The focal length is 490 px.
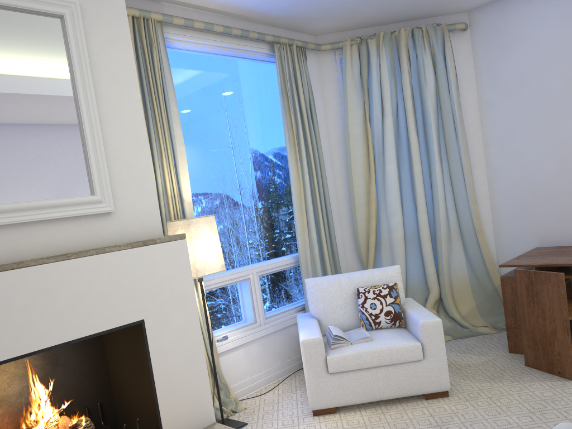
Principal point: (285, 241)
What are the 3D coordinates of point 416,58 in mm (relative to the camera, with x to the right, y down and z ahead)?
(1020, -1428, 3866)

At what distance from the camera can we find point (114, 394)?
2.58 m

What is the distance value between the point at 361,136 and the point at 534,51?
138 centimetres

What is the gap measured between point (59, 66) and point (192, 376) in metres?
1.53

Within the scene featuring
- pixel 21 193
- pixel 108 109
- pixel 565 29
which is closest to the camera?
pixel 21 193

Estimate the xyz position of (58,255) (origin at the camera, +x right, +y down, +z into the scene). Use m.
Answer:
(-0.91, 0.06, 1.99)

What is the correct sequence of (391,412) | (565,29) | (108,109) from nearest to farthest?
1. (108,109)
2. (391,412)
3. (565,29)

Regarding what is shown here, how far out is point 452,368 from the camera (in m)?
3.19

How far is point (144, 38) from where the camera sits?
278cm

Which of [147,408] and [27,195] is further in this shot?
[147,408]

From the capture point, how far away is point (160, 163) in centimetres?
285

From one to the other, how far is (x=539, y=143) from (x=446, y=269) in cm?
116

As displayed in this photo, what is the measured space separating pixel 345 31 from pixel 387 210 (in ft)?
4.81

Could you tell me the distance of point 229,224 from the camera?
3.33 meters

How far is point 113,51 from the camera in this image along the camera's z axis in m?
2.31

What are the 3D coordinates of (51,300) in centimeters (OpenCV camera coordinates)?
(-93, 23, 196)

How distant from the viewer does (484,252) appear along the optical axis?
3979 mm

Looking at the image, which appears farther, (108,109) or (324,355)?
(324,355)

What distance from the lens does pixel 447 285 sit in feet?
12.9

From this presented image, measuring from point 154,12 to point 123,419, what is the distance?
2251 millimetres

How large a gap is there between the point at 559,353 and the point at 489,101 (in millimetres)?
2052

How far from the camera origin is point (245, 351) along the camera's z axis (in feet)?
10.7

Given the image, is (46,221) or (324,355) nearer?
(46,221)
